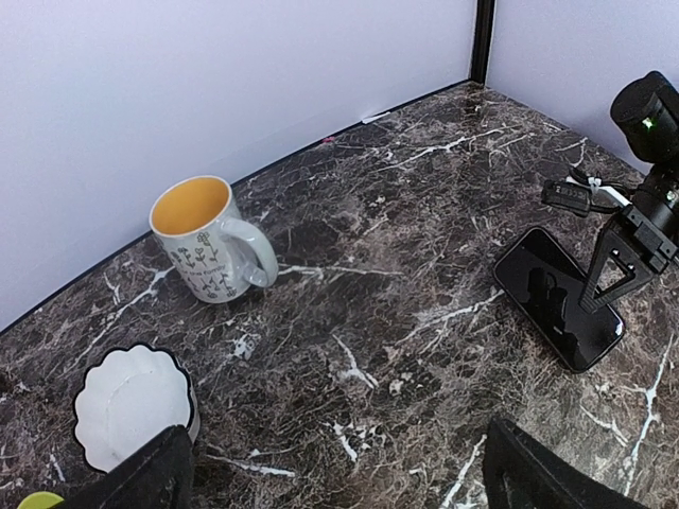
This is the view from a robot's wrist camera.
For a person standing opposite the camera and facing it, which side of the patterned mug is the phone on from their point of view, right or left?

left

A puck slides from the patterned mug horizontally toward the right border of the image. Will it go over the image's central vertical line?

yes

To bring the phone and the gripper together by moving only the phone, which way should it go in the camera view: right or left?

left

